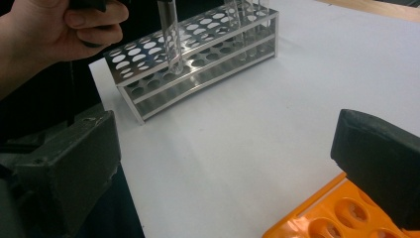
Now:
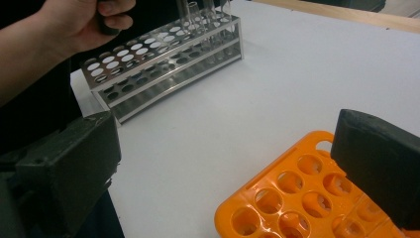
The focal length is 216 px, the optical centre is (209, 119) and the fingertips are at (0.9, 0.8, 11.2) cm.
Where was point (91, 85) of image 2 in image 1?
[116, 79]
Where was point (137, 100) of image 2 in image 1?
[161, 98]
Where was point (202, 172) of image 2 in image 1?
[234, 182]
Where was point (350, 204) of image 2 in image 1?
out of view
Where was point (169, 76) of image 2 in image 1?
[197, 73]
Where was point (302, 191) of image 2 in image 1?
[368, 226]
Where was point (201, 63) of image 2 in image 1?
[230, 60]
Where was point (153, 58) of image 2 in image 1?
[181, 52]
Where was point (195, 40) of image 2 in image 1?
[228, 35]
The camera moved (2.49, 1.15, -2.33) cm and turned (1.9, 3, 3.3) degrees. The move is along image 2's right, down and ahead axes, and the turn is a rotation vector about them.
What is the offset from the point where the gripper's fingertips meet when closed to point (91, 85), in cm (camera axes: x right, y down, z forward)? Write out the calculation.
Match in image 1: (116, 79)
Lens distortion: small
Corrected for the turn = (116, 79) rotated by (-1.9, -3, -3.3) degrees = (101, 91)
Shift in x = 101 - 91 = 10 px
Pixels from centre = 101 - 209 = -108 px
Depth = (focal length * move right - pixels from centre * move ahead) / shift = (216 * 2.49 - (-108) * (-2.33)) / 10 = (537.84 - 251.64) / 10 = 286.2 / 10 = 28.6 cm
Right of the camera = (x - centre x) * depth / focal length = (91 - 209) * 28.6 / 216 = -15.6 cm
Down from the camera = (y - centre y) * depth / focal length = (85 - 119) * 28.6 / 216 = -4.5 cm
From the fingertips = (right, down, depth) - fingertips = (-15.6, -4.5, 28.6) - (0.9, 0.8, 11.2) = (-16.5, -5.3, 17.4) cm
Between the fingers? no
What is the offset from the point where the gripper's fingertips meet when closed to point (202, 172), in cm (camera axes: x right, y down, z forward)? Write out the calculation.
Match in image 1: (234, 182)
Lens distortion: small
Corrected for the turn = (234, 182) rotated by (-1.9, -3, -3.3) degrees = (227, 188)
Shift in x = 227 - 202 = 25 px
Pixels from centre = 227 - 209 = 18 px
Depth = (focal length * move right - pixels from centre * move ahead) / shift = (216 * 2.49 - 18 * (-2.33)) / 25 = (537.84 - (-41.94)) / 25 = 579.78 / 25 = 23.2 cm
Right of the camera = (x - centre x) * depth / focal length = (202 - 209) * 23.2 / 216 = -0.8 cm
Down from the camera = (y - centre y) * depth / focal length = (172 - 119) * 23.2 / 216 = 5.7 cm
From the fingertips = (right, down, depth) - fingertips = (-0.8, 5.7, 23.2) - (0.9, 0.8, 11.2) = (-1.7, 4.9, 12.0) cm
Between the fingers? no
